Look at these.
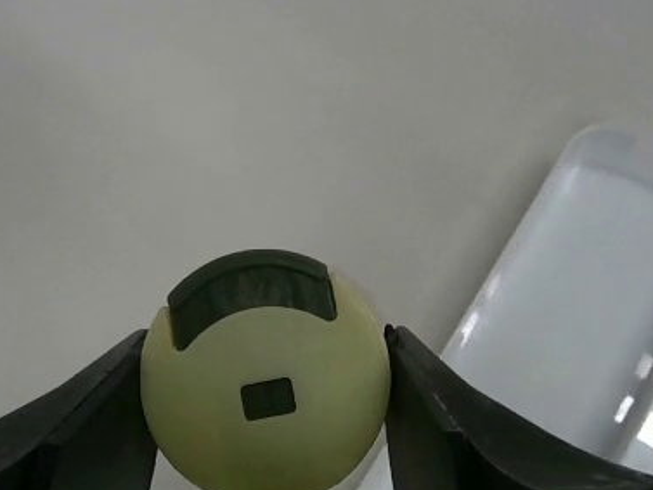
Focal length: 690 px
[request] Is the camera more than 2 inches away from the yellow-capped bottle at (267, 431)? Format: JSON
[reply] {"value": true}
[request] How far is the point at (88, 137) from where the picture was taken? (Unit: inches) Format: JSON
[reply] {"value_in": 16.5}
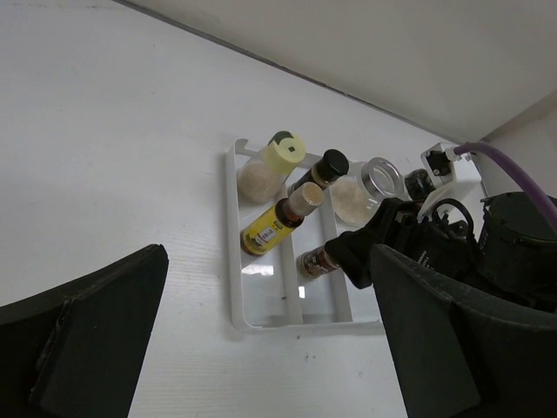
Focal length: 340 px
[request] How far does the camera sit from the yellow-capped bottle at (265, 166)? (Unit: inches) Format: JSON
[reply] {"value_in": 17.0}
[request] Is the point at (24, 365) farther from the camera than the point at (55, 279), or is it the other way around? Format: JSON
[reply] {"value": "point at (55, 279)"}
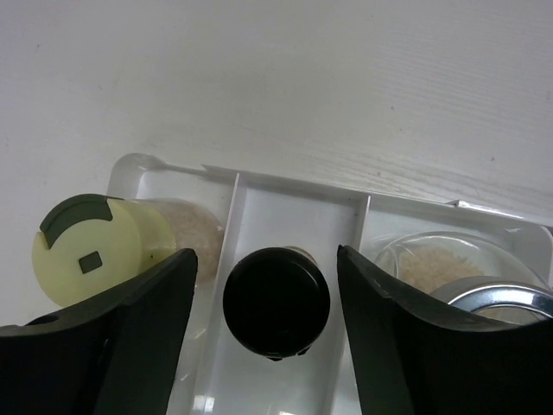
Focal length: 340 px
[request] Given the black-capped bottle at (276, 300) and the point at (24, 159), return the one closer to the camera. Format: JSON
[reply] {"value": "black-capped bottle at (276, 300)"}
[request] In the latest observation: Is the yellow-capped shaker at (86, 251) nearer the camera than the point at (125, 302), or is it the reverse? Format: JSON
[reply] {"value": "point at (125, 302)"}
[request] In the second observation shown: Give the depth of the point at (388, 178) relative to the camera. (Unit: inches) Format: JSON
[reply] {"value_in": 19.5}
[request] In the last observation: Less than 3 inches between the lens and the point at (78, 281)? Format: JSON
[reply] {"value": false}
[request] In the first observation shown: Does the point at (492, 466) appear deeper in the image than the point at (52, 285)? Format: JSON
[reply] {"value": false}
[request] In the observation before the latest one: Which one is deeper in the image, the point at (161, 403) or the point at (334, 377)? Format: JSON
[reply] {"value": "point at (334, 377)"}
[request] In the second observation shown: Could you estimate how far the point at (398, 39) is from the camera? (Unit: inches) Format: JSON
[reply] {"value_in": 24.9}
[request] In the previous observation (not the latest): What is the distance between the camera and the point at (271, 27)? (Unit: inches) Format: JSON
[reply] {"value_in": 23.5}
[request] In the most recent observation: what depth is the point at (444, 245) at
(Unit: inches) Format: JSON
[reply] {"value_in": 8.8}
